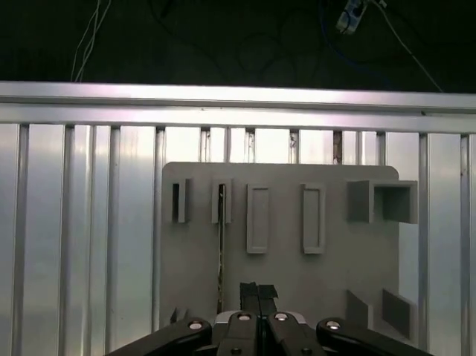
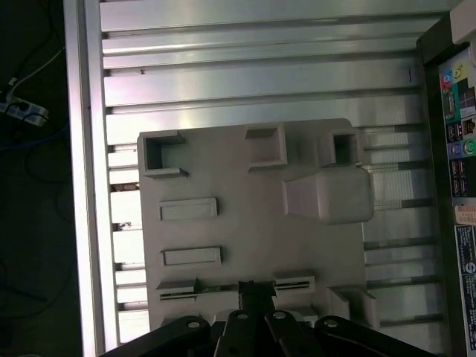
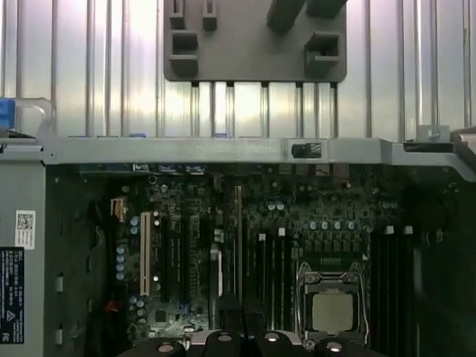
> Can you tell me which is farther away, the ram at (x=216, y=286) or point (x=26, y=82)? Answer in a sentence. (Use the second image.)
Between the ram at (x=216, y=286) and point (x=26, y=82), the object deeper in the scene is point (x=26, y=82).
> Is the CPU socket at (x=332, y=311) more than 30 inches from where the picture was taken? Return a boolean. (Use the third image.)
False
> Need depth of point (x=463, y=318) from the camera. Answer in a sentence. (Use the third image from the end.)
Seen from the camera, point (x=463, y=318) lies at a depth of 10.4 inches.
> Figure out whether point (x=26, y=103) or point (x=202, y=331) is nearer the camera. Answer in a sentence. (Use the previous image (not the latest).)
Between point (x=202, y=331) and point (x=26, y=103), the lens is nearest to point (x=202, y=331).
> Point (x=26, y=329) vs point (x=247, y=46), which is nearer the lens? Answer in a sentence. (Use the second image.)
Comparing point (x=26, y=329) with point (x=247, y=46), the nearer to the camera is point (x=247, y=46).
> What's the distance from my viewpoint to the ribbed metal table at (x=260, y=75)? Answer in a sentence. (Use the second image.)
From where the picture was taken, the ribbed metal table at (x=260, y=75) is about 12.0 inches away.
